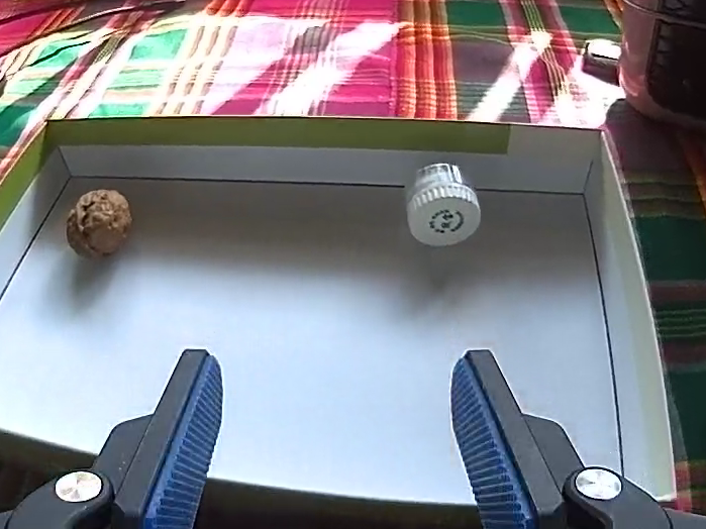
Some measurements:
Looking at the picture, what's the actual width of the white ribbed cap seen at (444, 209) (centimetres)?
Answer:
2.6 centimetres
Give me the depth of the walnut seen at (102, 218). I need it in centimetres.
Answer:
22.9 centimetres
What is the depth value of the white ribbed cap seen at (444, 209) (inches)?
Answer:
8.6 inches
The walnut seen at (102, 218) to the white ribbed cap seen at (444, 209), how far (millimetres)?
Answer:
129 millimetres
